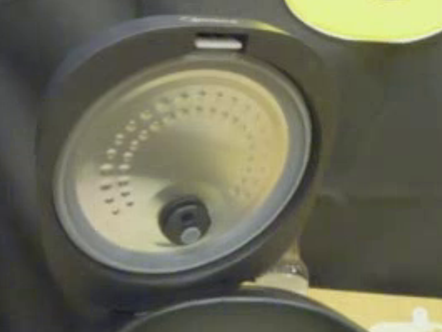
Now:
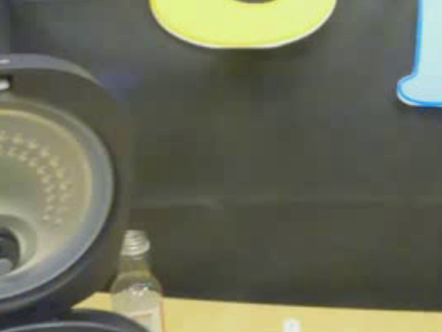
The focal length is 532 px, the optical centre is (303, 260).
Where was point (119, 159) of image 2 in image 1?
[321, 131]
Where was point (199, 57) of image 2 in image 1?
[332, 48]
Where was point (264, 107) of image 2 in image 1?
[394, 101]
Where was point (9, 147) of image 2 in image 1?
[213, 112]
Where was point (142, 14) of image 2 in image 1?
[275, 2]
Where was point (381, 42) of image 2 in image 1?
out of view
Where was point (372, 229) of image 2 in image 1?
out of view
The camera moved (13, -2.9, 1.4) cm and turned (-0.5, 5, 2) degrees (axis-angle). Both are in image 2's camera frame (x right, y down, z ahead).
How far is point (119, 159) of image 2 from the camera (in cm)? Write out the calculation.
In image 1: (321, 131)
Lens distortion: too large to triangulate
Depth ≈ 41.6 cm
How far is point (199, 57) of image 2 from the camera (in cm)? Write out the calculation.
In image 1: (332, 48)
Lens distortion: too large to triangulate
Depth ≈ 78.8 cm
